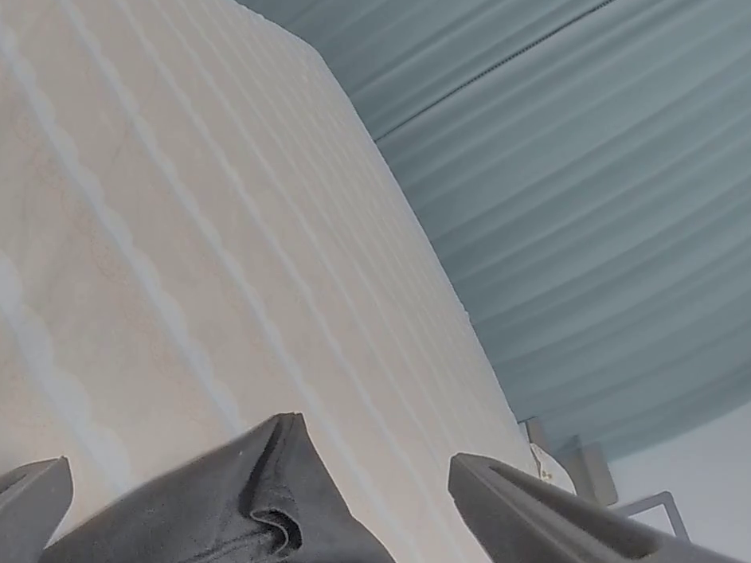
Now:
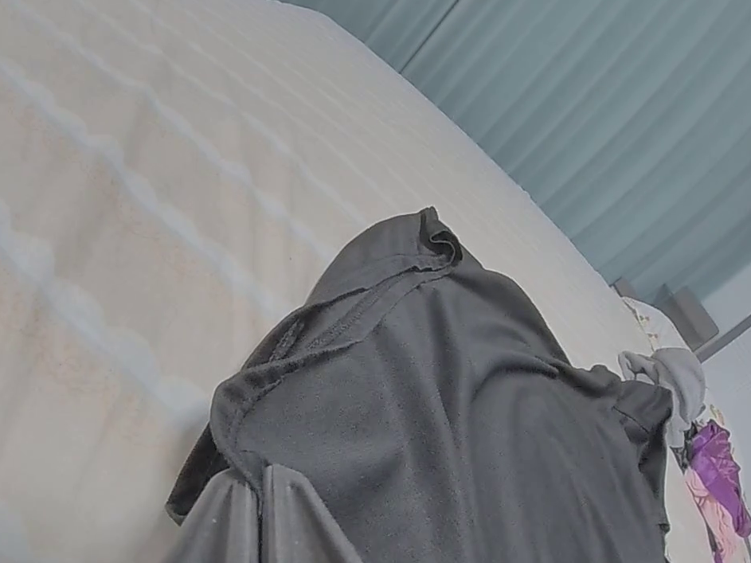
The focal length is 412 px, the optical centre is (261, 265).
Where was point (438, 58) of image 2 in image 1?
[424, 137]
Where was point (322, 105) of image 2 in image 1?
[203, 185]
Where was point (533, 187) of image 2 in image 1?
[478, 301]
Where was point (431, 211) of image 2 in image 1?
[290, 441]
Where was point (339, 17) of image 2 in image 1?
[334, 59]
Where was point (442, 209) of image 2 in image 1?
[334, 392]
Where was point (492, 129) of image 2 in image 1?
[455, 229]
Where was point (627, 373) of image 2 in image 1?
out of view
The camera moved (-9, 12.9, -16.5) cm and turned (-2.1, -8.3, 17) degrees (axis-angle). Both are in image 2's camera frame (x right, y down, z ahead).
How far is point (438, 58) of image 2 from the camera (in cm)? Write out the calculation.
Same point in image 1: (424, 137)
Lens distortion: too large to triangulate
Depth by eye ~ 140.4 cm
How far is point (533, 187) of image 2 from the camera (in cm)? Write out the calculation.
Same point in image 1: (478, 301)
Lens distortion: too large to triangulate
Depth by eye ~ 145.9 cm
